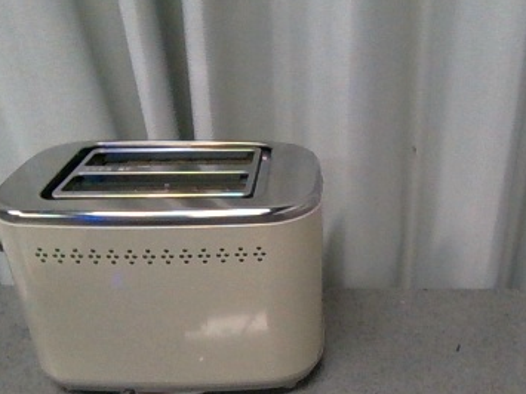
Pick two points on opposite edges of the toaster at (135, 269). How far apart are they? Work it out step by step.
True size ≈ 23.5 cm
Endpoints: (12, 269), (320, 269)
Size in the image = 320 − 12 = 308 px
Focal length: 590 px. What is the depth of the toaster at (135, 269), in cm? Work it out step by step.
Distance from the camera = focal length × true size / size in the image = 590 × 23.5 / 308 = 45.0 cm
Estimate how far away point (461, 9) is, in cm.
54.2
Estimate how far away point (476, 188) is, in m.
0.618
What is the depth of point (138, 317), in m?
0.458
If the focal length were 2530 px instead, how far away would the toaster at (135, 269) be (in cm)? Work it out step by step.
Distance from the camera = focal length × true size / size in the image = 2530 × 23.5 / 308 = 193.0 cm
